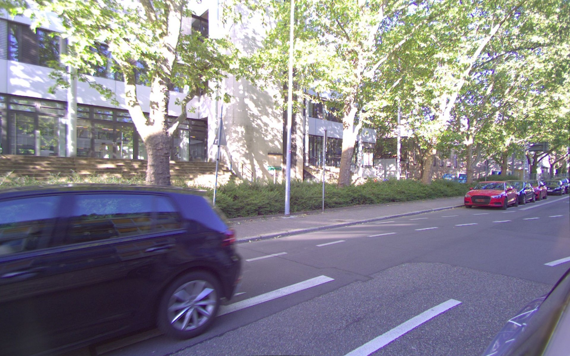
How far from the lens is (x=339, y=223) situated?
958 centimetres

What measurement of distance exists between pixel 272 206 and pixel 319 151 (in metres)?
22.9

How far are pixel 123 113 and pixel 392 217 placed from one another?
21.4 metres

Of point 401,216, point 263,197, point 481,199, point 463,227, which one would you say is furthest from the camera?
point 481,199

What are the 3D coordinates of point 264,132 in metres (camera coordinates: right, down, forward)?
(-1.12, -2.76, 20.07)

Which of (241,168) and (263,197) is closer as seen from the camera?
(263,197)

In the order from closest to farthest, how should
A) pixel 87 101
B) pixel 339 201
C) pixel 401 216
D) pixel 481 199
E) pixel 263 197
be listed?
pixel 263 197
pixel 401 216
pixel 339 201
pixel 481 199
pixel 87 101

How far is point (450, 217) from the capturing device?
11396mm

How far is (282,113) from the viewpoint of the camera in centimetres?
2101

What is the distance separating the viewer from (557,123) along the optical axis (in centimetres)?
2953

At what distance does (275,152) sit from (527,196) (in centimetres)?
1587

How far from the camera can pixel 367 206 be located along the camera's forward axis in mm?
13899

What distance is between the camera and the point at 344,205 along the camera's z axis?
42.4 ft

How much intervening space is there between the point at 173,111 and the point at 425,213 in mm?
17096

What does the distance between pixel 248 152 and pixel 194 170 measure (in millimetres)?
4010

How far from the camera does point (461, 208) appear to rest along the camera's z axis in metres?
15.0

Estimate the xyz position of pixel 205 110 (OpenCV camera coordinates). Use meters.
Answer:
(-5.48, -4.46, 21.28)

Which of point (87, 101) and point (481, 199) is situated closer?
point (481, 199)

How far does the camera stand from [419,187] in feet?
60.2

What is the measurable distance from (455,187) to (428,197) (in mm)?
5301

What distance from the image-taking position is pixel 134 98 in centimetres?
882

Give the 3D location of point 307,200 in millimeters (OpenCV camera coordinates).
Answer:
(1051, 1015, 11717)
